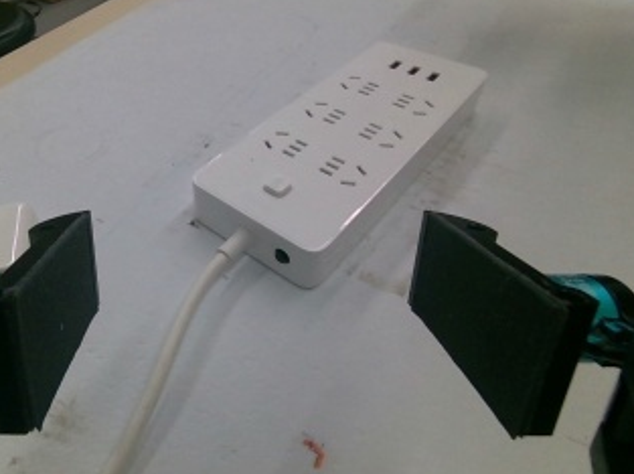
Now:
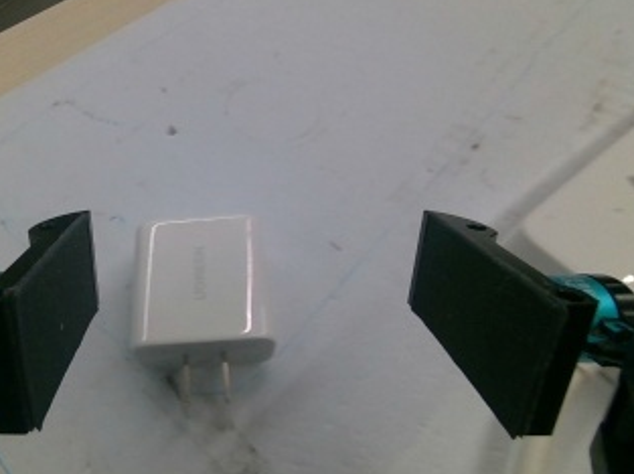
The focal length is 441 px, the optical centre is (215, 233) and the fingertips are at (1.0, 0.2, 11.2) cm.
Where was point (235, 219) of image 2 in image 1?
[12, 206]
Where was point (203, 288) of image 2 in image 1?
out of view
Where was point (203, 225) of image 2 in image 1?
out of view
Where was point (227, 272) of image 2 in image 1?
out of view
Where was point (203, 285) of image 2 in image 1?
out of view
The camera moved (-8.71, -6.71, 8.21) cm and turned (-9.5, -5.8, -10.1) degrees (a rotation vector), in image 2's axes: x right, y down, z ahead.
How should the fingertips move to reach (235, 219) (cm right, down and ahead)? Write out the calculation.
Same point in image 1: (12, 206)
Lens distortion: small
With the camera's turn undone = (12, 206) rotated by (9.5, 5.8, 10.1) degrees = (73, 103)
Disparity in x = 73 − 235 = -162 px
Pixels from centre = 73 − 215 = -142 px
Depth = (focal length × move right − pixels from centre × move ahead) / disparity = (441 × (-8.71) − (-142) × 8.21) / (-162) = (-3841.11 − (-1165.82)) / (-162) = -2675.29 / (-162) = 16.5 cm
Right of the camera = (x − centre x) × depth / focal length = (235 − 215) × 16.5 / 441 = 0.7 cm
Down from the camera = (y − centre y) × depth / focal length = (219 − 233) × 16.5 / 441 = -0.5 cm
From the fingertips = (right, down, depth) − fingertips = (0.7, -0.5, 16.5) − (1.0, 0.2, 11.2) = (-0.3, -0.7, 5.3) cm
Between the fingers? no
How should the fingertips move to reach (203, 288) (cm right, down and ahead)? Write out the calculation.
Same point in image 1: out of view, so can't triangulate
Depth ≈ 14.6 cm
Right of the camera = (x − centre x) × depth / focal length = (203 − 215) × 14.6 / 441 = -0.4 cm
Down from the camera = (y − centre y) × depth / focal length = (288 − 233) × 14.6 / 441 = 1.8 cm
From the fingertips = (right, down, depth) − fingertips = (-0.4, 1.8, 14.6) − (1.0, 0.2, 11.2) = (-1.4, 1.6, 3.4) cm
Between the fingers? no
